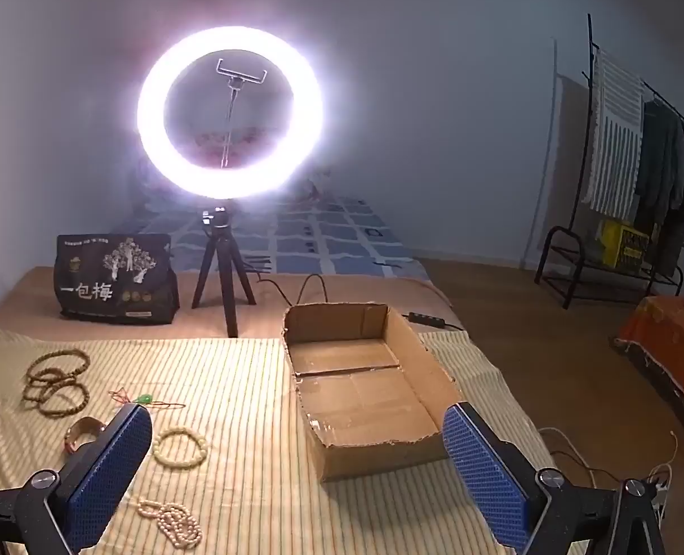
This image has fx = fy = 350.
Q: Okay, how far behind point (181,59) does point (387,220) sit? No need to be exact.
A: about 153 centimetres
Q: Tell me the distance from the camera to point (18,179). No need to be exact.
A: about 52 centimetres
Q: How far from the camera would you say point (512,456) is? No need to be exact.
A: about 7 centimetres
Q: What is the true 3D distance from point (288,387) to point (521,295)? No need to be exact.
A: about 164 centimetres
Q: At what distance from the camera does point (316,45) appear? No need to be exact.
A: about 147 centimetres
Q: Camera-to-point (288,387) range? No need to be exact.
A: about 43 centimetres
Q: What depth would a depth sensor at the camera report for point (521,295)? No need to be exact.
A: about 170 centimetres
